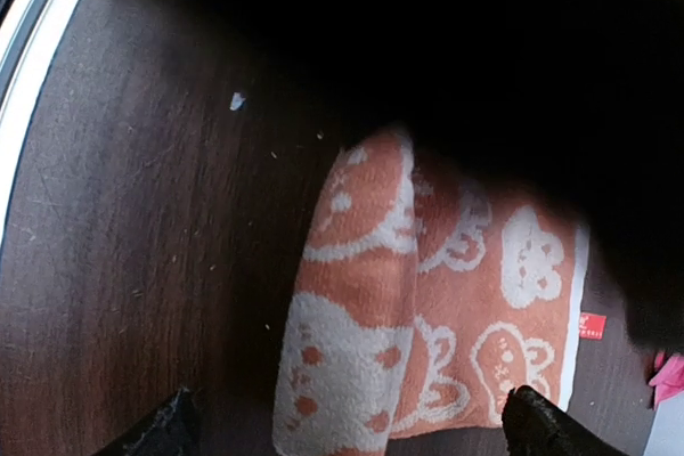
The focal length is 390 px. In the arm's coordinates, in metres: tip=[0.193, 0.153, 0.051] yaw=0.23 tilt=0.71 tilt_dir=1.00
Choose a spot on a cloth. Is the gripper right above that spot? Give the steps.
Cloth: pixel (439, 290)
Going straight down, the gripper lands at: (350, 412)
Offset right in the image ≈ 0.051 m
Offset up in the image ≈ 0.026 m
Image right, in the arm's axes = (cos(yaw), sin(yaw)) = (cos(0.23), sin(0.23)) = (0.974, 0.228)
Image up, in the arm's axes = (-sin(yaw), cos(yaw)) = (-0.228, 0.974)
Move = offset right × image right + offset up × image up = 0.051 × (0.974, 0.228) + 0.026 × (-0.228, 0.974) = (0.044, 0.037) m
Goal = tip + move = (0.193, 0.153) + (0.044, 0.037) = (0.237, 0.190) m
Distance to move = √(0.044² + 0.037²) = 0.057 m
Lined up (within 0.02 m)? 0.057 ≥ 0.02, so no
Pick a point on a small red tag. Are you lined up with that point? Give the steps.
Small red tag: pixel (591, 324)
Going straight down, the gripper lands at: (350, 412)
Offset right in the image ≈ 0.238 m
Offset up in the image ≈ -0.028 m (as if seen from straight overhead; perspective puts the point's pixel above the landing spot)
Image right, in the arm's axes = (cos(yaw), sin(yaw)) = (cos(0.23), sin(0.23)) = (0.974, 0.228)
Image up, in the arm's axes = (-sin(yaw), cos(yaw)) = (-0.228, 0.974)
Move = offset right × image right + offset up × image up = 0.238 × (0.974, 0.228) + (-0.028) × (-0.228, 0.974) = (0.238, 0.027) m
Goal = tip + move = (0.193, 0.153) + (0.238, 0.027) = (0.431, 0.180) m
Distance to move = √(0.238² + 0.027²) = 0.240 m
Lined up (within 0.02 m)? 0.240 ≥ 0.02, so no
